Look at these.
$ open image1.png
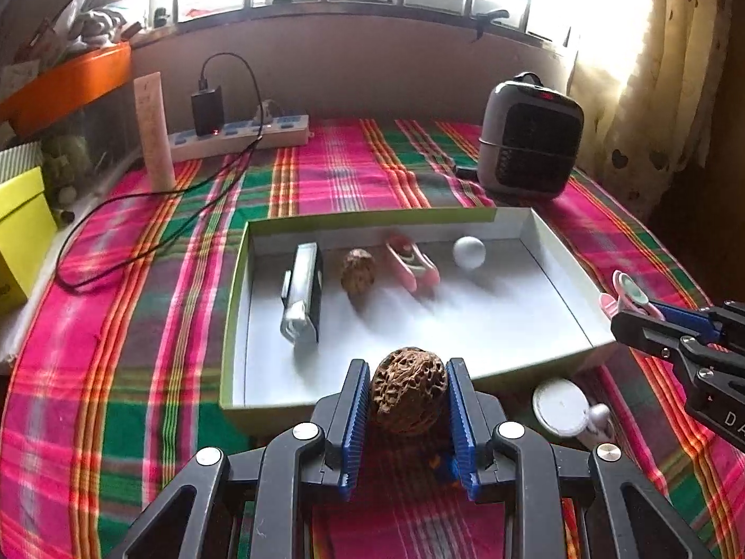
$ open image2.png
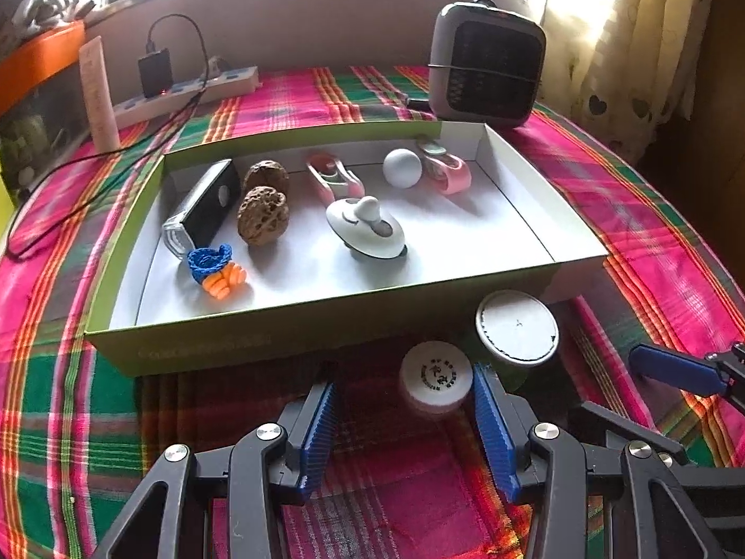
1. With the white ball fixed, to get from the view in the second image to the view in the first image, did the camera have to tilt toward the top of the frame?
yes
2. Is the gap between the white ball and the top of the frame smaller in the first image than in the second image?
no
